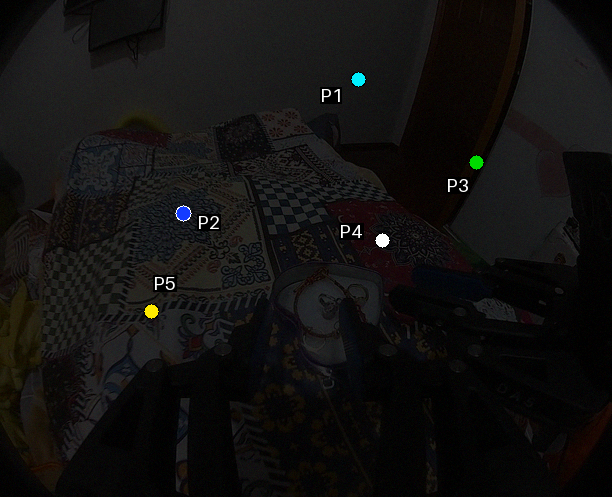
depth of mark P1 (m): 1.35
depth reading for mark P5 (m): 0.18
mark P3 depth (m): 0.85
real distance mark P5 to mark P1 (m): 1.79
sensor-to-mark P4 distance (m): 0.28
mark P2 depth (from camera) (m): 0.27
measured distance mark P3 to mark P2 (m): 1.17
